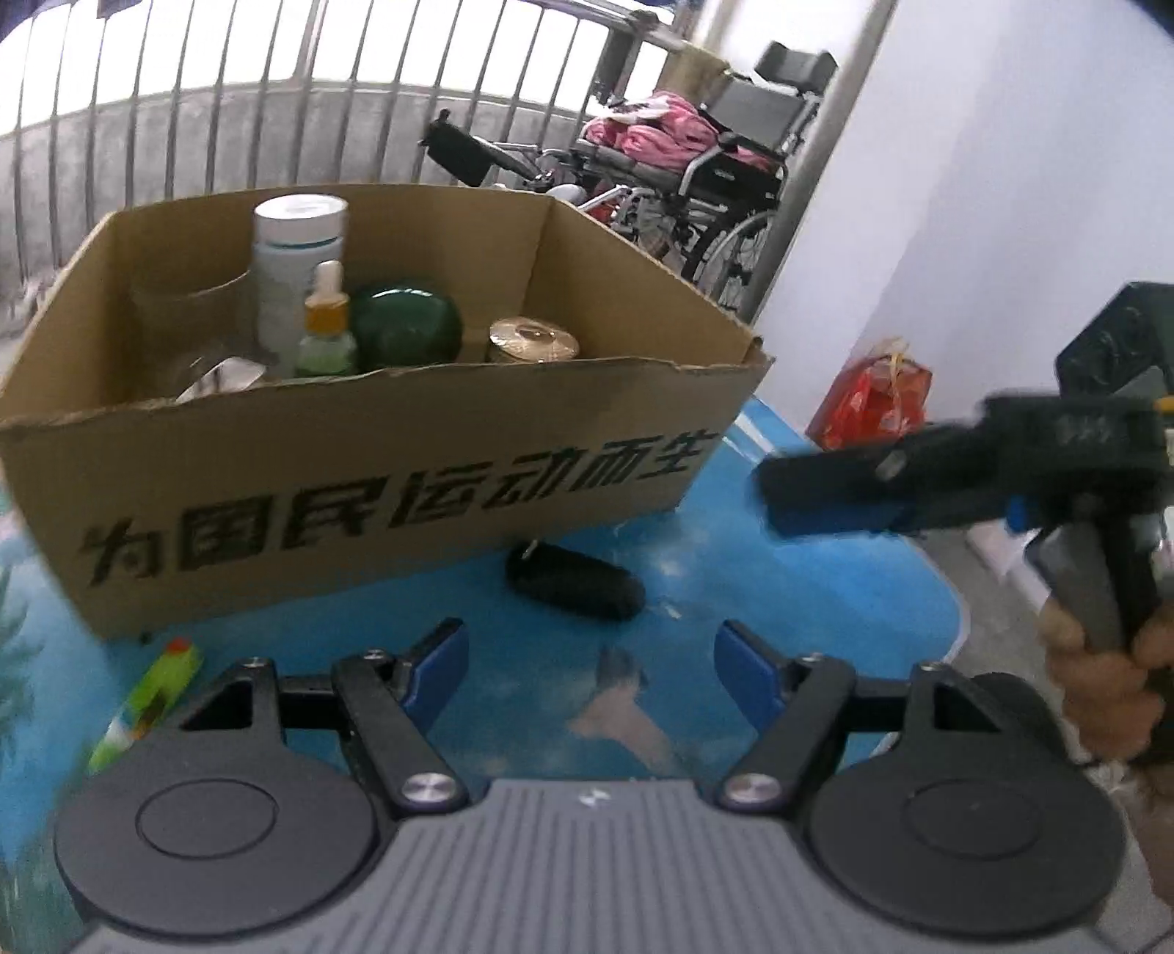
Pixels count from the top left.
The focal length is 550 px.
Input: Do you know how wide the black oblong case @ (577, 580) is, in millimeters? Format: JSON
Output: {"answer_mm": 27}
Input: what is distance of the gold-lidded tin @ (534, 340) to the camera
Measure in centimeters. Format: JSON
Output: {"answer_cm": 31.2}
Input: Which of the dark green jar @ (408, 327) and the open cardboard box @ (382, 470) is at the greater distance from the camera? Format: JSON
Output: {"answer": "dark green jar"}
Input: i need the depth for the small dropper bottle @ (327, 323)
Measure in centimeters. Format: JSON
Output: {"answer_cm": 21.9}
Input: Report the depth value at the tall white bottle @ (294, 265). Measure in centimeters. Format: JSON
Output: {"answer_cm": 23.9}
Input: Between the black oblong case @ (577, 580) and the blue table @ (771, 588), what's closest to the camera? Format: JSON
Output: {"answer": "black oblong case"}
